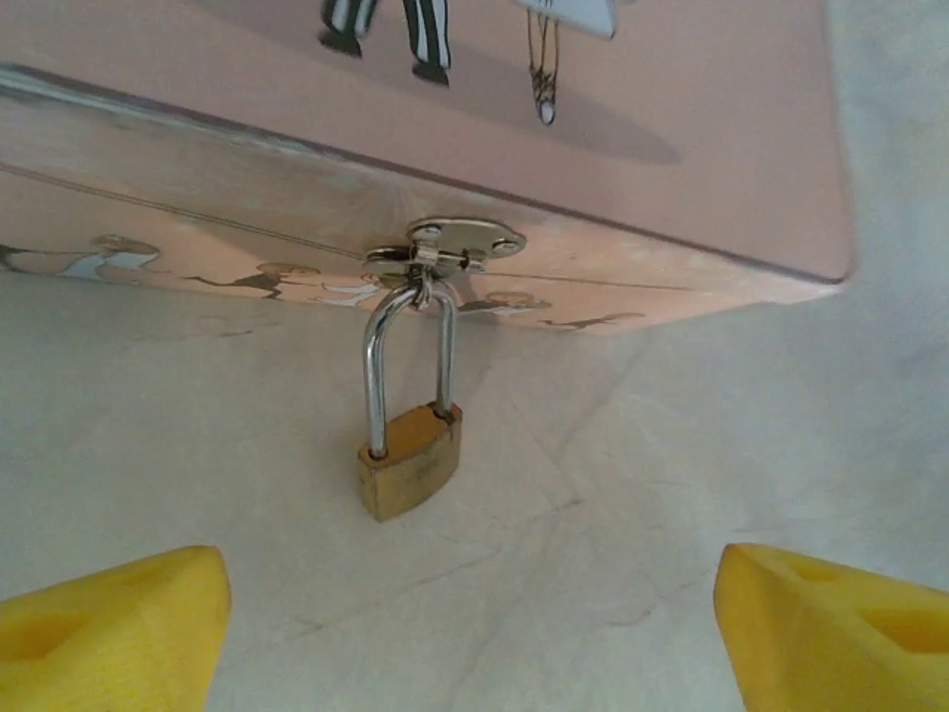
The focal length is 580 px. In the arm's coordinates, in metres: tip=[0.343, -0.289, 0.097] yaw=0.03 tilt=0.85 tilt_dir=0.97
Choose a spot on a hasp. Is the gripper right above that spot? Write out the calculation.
Hasp: at (447, 242)
Spot straight below the gripper: (309, 538)
Gap right in the picture ≈ -0.003 m
Gap up in the picture ≈ 0.056 m
Picture right, in the arm's axes = (cos(yaw), sin(yaw)) = (cos(0.03), sin(0.03)) = (1.000, 0.030)
Picture up, in the arm's axes = (-sin(yaw), cos(yaw)) = (-0.030, 1.000)
Move = gap right * picture right + gap up * picture up = -0.003 * (1.000, 0.030) + 0.056 * (-0.030, 1.000) = (-0.005, 0.056) m
Target = tip + move = (0.343, -0.289) + (-0.005, 0.056) = (0.338, -0.233) m
Length of the move = sqrt((-0.005)^2 + 0.056^2) = 0.056 m
Lined up (within 0.02 m)? 0.056 >= 0.02, so no
